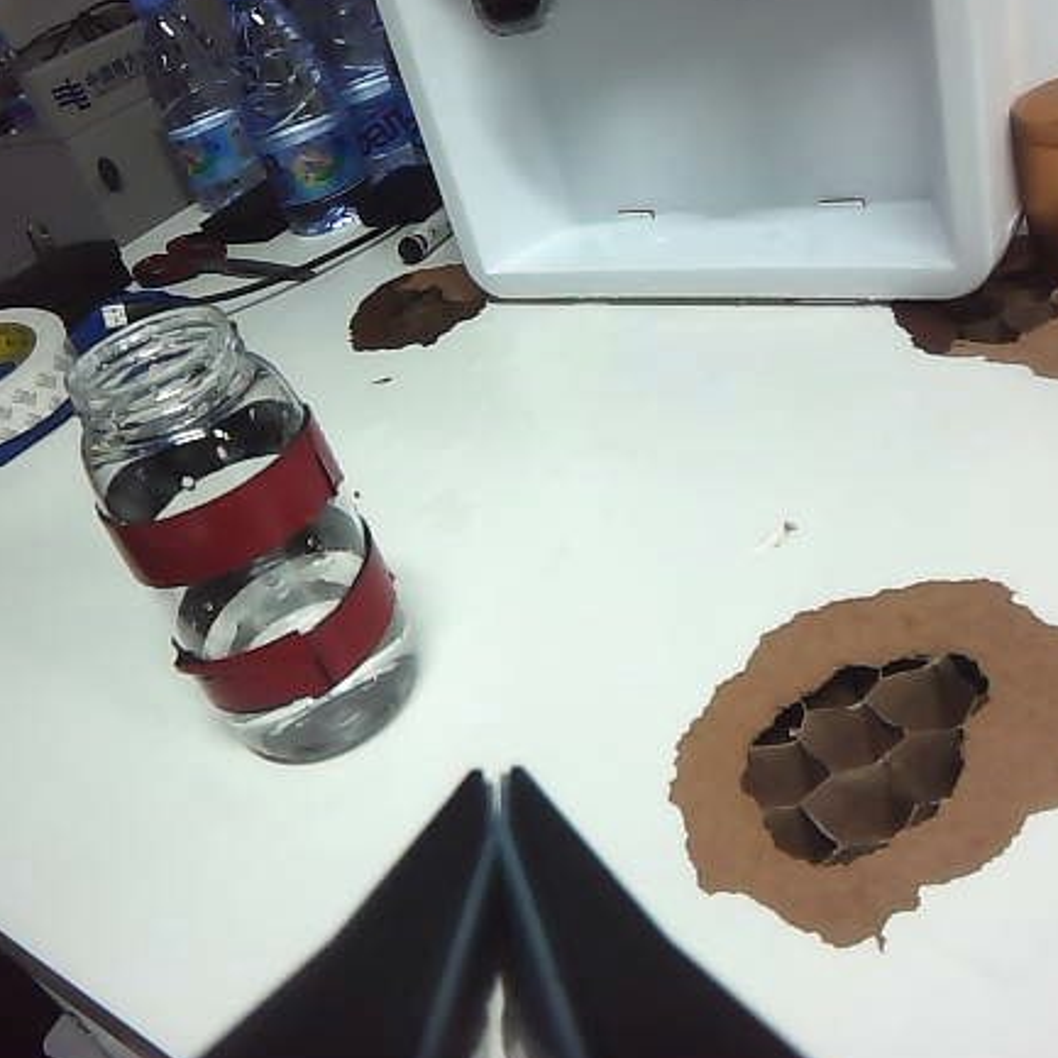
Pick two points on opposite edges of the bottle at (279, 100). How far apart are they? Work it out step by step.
Real size ≈ 6.0 cm
Endpoints: (244, 116), (329, 79)
Apparent size = √((329 - 244)² + (116 - 79)²) = 93 px
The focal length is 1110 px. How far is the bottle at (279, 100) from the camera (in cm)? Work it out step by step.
Distance from the camera = focal length × real size / apparent size = 1110 × 6.0 / 93 = 71.6 cm
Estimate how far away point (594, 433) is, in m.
0.430
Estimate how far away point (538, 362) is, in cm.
49.5
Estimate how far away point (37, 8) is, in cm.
235.5
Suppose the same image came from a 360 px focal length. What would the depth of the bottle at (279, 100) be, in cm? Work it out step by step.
Distance from the camera = focal length × real size / apparent size = 360 × 6.0 / 93 = 23.2 cm
